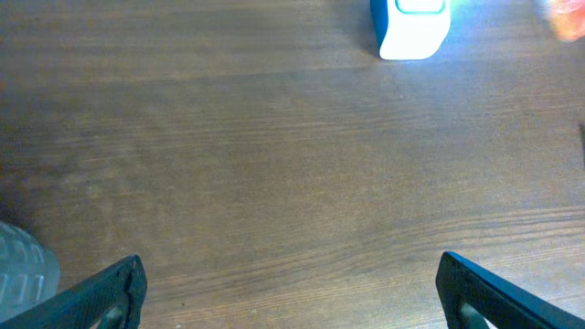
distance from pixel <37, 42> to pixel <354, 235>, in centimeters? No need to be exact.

approx 48 cm

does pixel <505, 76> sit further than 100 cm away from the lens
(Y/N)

N

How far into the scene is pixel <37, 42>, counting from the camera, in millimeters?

That's 390 mm.

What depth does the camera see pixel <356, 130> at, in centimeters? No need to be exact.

About 40 cm from the camera.

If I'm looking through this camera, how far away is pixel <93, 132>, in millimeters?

Somewhere near 356 mm.

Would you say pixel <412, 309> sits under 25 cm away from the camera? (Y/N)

N

